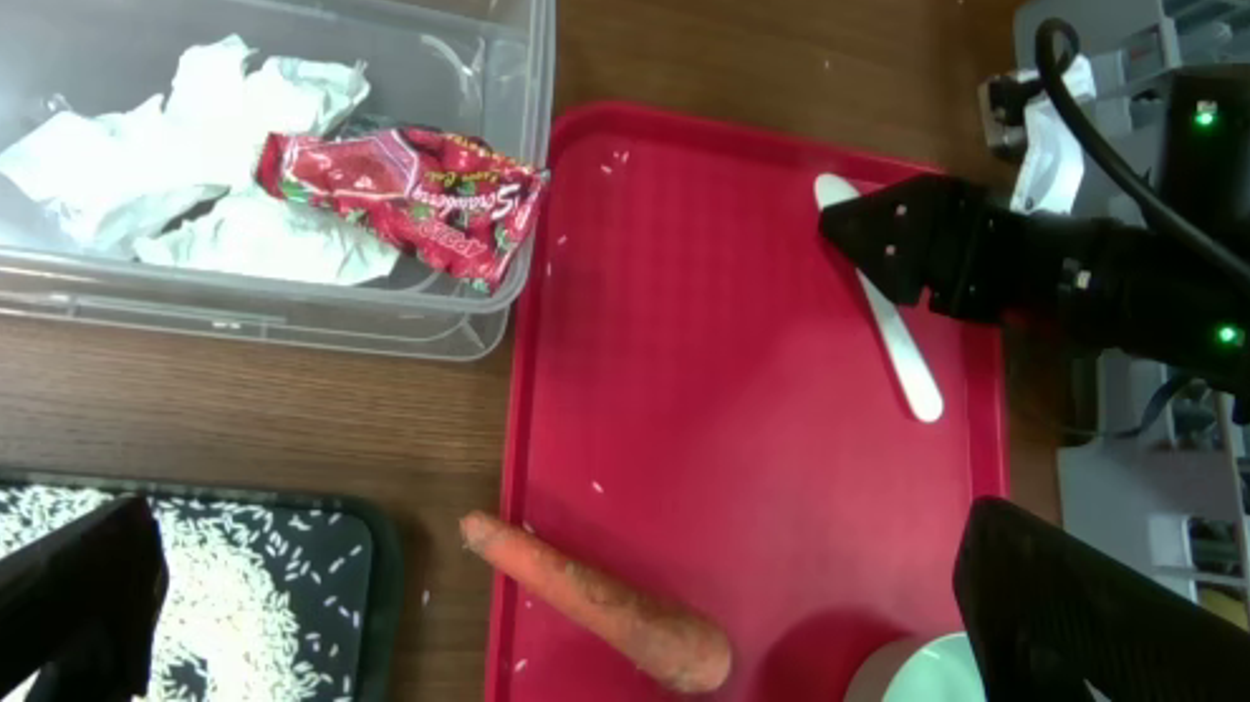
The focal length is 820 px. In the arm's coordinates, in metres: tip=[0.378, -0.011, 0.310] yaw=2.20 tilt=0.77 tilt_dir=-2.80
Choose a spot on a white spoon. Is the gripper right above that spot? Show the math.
White spoon: at (832, 188)
Going straight down, the gripper lands at: (386, 491)
Gap right in the image ~ 0.253 m
Gap up in the image ~ 0.179 m
Image right, in the arm's axes = (cos(yaw), sin(yaw)) = (cos(2.20), sin(2.20)) = (-0.589, 0.808)
Image up, in the arm's axes = (-sin(yaw), cos(yaw)) = (-0.808, -0.589)
Move = gap right * image right + gap up * image up = 0.253 * (-0.589, 0.808) + 0.179 * (-0.808, -0.589) = (-0.294, 0.099) m
Target = tip + move = (0.378, -0.011) + (-0.294, 0.099) = (0.084, 0.088) m
Length of the move = sqrt((-0.294)**2 + 0.099**2) = 0.310 m
Lined up (within 0.02 m)? 0.310 >= 0.02, so no
